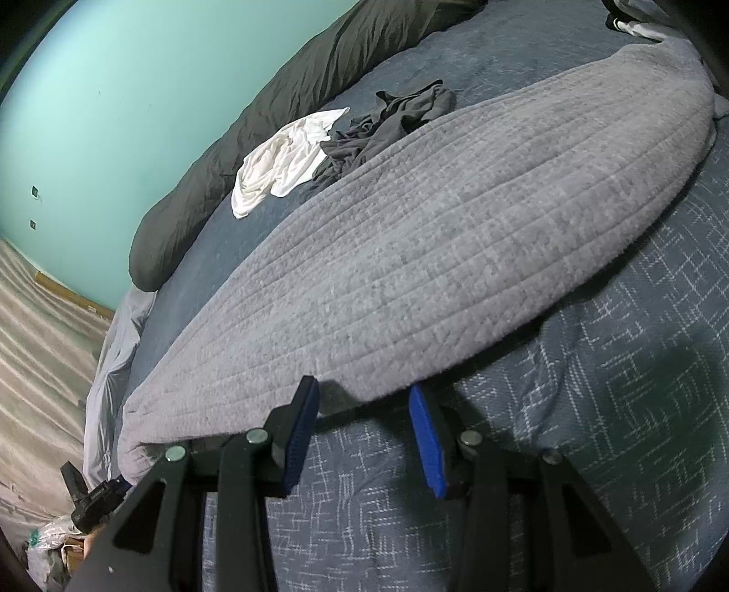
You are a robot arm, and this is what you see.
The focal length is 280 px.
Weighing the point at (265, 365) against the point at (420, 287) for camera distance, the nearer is the point at (420, 287).
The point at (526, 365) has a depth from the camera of 10.3 cm.
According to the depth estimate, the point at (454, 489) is 6.2 cm from the camera.
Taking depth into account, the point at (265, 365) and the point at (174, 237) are 97.2 cm apart.
